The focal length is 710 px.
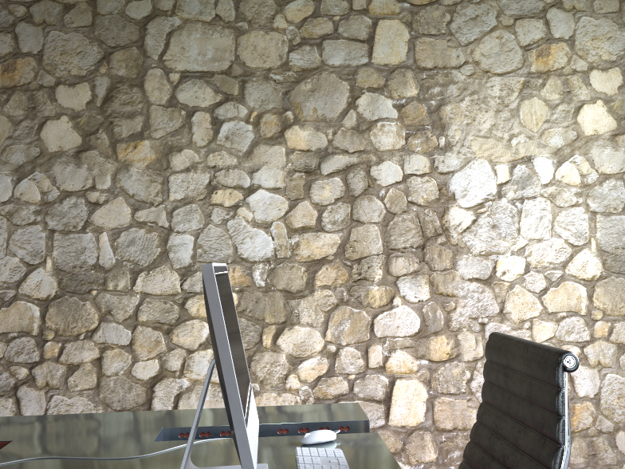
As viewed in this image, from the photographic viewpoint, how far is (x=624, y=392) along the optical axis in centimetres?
331

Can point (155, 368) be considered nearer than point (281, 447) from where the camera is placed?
No

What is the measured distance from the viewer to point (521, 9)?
133 inches

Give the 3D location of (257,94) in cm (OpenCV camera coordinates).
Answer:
(-26, -65, 327)

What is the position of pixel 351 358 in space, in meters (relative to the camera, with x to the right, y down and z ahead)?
(0.18, 0.56, 3.24)

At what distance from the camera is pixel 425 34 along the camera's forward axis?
10.9ft

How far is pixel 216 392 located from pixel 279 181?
3.28 feet

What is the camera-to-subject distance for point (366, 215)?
3.28 meters

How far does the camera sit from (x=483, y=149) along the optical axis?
10.9ft

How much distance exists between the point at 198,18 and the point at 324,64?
634mm

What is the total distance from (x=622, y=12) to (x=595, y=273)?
1.26 m

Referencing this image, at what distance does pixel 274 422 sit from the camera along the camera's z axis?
216cm

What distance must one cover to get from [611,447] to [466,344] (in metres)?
0.80

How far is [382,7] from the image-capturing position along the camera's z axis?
3.32 m

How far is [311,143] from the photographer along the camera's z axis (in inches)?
129

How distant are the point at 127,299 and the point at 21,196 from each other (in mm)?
677

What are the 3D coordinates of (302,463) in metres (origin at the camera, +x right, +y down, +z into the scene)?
(-0.02, 0.53, 1.66)

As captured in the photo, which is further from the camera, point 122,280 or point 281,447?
point 122,280

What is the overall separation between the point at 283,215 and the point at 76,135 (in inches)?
40.4

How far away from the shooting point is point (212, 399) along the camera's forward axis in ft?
10.5

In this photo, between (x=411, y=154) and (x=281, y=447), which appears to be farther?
(x=411, y=154)
